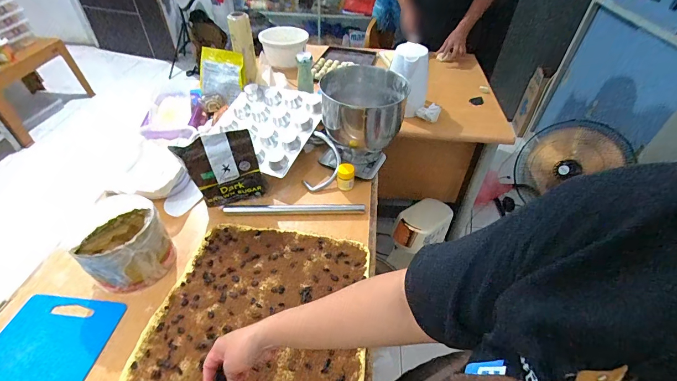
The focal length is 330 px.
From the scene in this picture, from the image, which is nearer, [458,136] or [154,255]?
[154,255]

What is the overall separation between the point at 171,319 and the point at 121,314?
0.358ft

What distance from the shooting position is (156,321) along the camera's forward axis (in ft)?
2.00

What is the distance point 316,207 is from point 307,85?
464 mm

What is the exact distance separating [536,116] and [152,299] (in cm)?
223.6

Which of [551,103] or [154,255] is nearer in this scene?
[154,255]

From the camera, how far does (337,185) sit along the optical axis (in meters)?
0.86

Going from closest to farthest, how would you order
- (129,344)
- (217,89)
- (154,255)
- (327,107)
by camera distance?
(129,344) < (154,255) < (327,107) < (217,89)

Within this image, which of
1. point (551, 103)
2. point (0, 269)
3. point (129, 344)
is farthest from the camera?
point (551, 103)

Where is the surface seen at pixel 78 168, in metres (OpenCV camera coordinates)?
(-1.676, -0.145, 2.107)

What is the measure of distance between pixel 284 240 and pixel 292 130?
0.32 m

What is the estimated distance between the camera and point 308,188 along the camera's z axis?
86.7 centimetres

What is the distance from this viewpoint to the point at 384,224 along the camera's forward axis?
1748 millimetres

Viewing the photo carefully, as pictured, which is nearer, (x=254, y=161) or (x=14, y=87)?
(x=254, y=161)

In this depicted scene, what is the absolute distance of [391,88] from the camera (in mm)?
906

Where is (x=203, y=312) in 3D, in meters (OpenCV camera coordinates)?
(-0.257, 0.231, 0.622)

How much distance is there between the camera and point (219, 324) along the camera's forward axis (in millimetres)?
606

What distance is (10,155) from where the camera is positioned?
190.6cm

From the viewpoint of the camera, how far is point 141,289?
659 millimetres

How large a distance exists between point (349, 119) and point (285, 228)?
1.177 feet

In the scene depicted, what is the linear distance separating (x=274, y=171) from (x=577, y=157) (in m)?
1.53

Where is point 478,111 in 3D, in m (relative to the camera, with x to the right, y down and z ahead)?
(0.614, -0.349, 1.435)

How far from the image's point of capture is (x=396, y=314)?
1.314 feet
